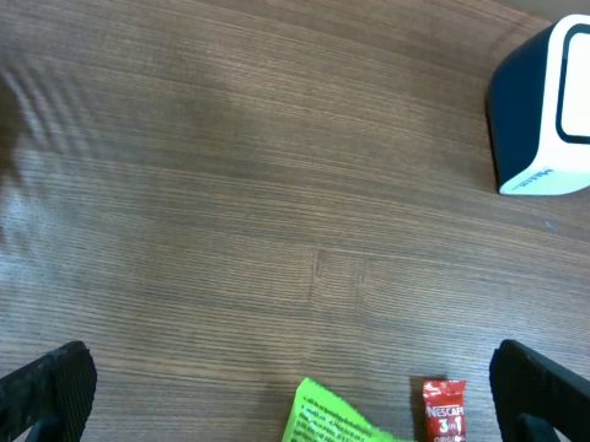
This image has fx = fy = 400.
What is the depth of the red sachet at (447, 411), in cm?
30.3
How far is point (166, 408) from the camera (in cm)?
24.8
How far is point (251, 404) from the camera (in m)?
0.261
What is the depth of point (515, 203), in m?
0.351
